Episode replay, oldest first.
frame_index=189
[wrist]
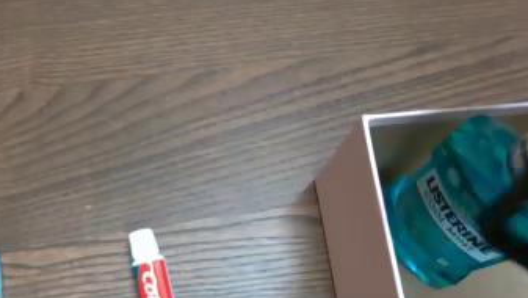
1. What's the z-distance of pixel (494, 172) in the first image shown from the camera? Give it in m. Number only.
0.251
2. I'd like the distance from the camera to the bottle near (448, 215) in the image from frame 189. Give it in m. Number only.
0.271
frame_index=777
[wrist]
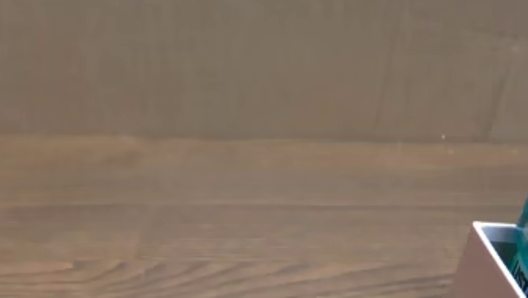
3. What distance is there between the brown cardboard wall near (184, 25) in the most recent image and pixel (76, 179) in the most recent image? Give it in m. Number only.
0.202
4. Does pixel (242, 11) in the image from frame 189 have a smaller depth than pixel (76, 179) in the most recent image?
yes
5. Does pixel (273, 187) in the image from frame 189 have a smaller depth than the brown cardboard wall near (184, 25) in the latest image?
yes
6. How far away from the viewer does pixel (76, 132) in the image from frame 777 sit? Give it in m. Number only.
0.596
